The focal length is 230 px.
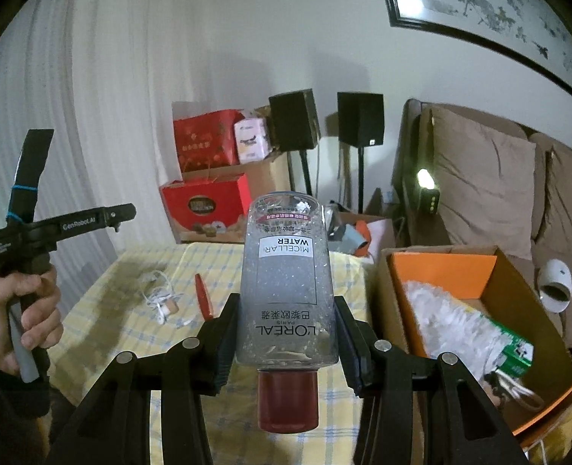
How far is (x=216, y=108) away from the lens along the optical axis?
1088 millimetres

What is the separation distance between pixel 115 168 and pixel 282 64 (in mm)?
862

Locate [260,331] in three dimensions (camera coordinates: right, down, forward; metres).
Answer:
(-0.011, 0.040, 0.089)

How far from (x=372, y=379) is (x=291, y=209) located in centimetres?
9.0

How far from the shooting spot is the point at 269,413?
0.256ft

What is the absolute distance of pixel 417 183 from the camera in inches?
23.85

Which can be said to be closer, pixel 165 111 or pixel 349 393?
pixel 349 393

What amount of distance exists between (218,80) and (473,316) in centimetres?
133.8

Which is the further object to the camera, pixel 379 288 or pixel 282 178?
pixel 282 178

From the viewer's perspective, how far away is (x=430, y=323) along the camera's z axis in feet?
0.760

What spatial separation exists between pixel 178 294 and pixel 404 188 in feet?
2.578

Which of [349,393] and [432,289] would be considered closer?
[349,393]

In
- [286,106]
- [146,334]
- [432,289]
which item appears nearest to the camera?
[432,289]

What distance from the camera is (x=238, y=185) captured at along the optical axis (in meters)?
0.729

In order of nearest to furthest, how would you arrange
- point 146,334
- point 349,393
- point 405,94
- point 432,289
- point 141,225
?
point 349,393 → point 432,289 → point 146,334 → point 141,225 → point 405,94

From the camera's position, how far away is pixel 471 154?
2.000 feet

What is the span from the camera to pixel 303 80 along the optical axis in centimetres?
92.6

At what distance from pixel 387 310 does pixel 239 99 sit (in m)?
1.158

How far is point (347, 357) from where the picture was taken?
78mm

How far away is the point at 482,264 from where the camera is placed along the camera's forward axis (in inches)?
11.95

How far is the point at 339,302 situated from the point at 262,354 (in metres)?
0.044

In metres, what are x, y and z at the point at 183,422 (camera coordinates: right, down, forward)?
(-0.026, 0.048, 0.040)

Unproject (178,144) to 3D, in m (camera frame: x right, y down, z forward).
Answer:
(-0.403, -0.331, 0.767)
